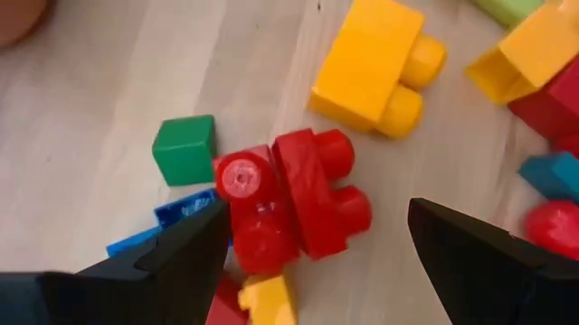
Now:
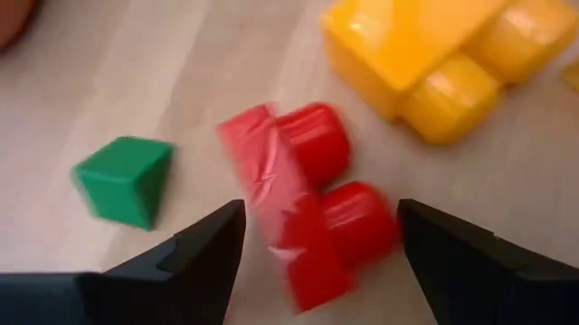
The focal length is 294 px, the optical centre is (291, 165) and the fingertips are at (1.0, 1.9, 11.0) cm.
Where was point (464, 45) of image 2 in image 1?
[399, 79]
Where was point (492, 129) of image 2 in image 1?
[423, 119]
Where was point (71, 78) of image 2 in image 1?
[106, 65]
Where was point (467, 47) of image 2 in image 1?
[401, 80]
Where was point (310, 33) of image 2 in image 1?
[309, 39]
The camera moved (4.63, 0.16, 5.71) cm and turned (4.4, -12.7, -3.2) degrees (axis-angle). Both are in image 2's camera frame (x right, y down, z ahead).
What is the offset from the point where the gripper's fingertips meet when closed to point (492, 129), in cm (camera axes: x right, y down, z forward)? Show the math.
Same point in image 1: (423, 119)
Lens distortion: small, but the point shifts too little to triangulate reliably
Estimated depth ≈ 10.7 cm
Right of the camera = (x - centre x) × depth / focal length = (492 - 291) × 10.7 / 294 = 7.3 cm
Down from the camera = (y - centre y) × depth / focal length = (129 - 165) × 10.7 / 294 = -1.3 cm
From the fingertips = (right, down, depth) - fingertips = (7.3, -1.3, 10.7) - (1.0, 1.9, 11.0) = (6.3, -3.2, -0.3) cm
Would the fingertips close on that exact spot? no
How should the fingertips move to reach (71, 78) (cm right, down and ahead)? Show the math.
Same point in image 1: (106, 65)
Lens distortion: small
Corrected for the turn = (106, 65) rotated by (-4.4, 12.7, 3.2) degrees = (194, 91)
Disparity in x = 194 - 71 = 123 px
Pixels from centre = 194 - 291 = -97 px
Depth = (focal length × move right - pixels from centre × move ahead) / disparity = (294 × 4.63 - (-97) × 5.71) / 123 = (1361.22 - (-553.87)) / 123 = 1915.09 / 123 = 15.6 cm
Right of the camera ≈ -11.9 cm
Down from the camera ≈ -4.7 cm
From the fingertips = (right, down, depth) - fingertips = (-11.9, -4.7, 15.6) - (1.0, 1.9, 11.0) = (-12.9, -6.6, 4.6) cm
Would the fingertips close on that exact spot? no
